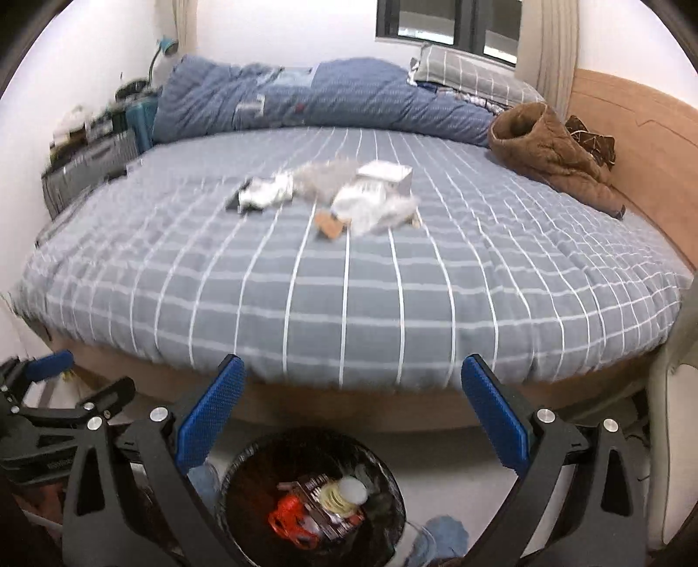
Is the black-lined trash bin at (244, 462) set back farther from the camera than the cream cup at (345, 491)? (Y/N)
Answer:
N.
The blue duvet at (323, 100) nearer to the lens than the brown jacket at (550, 148)? (Y/N)
Answer:
N.
Distance of the white box at (386, 175) from the lens (millimeters)?
Answer:
370 mm.
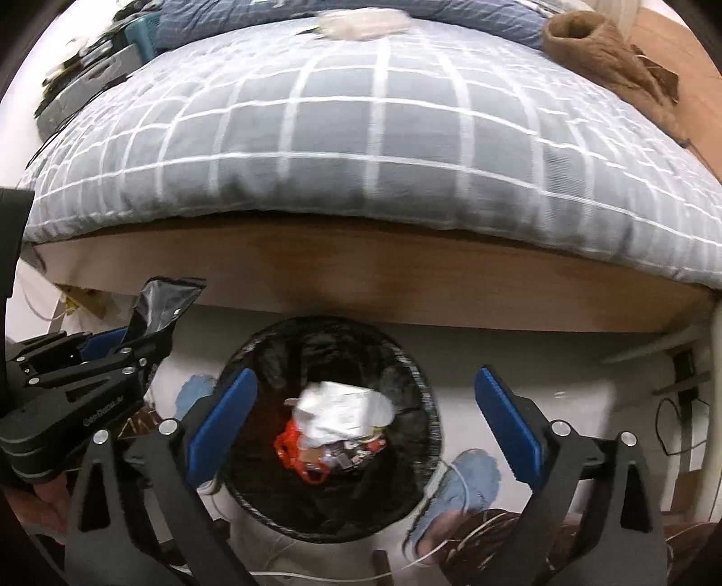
Is the point at (571, 396) set back farther from the camera than the blue slipper at (465, 486)? (Y/N)
Answer:
Y.
The black sachet at (163, 307) nearer to the lens than the point at (440, 290)? (Y/N)
Answer:
Y.
Distance of the checked grey quilt at (361, 149) from the lens (millimeters)?
Answer:
133 mm.
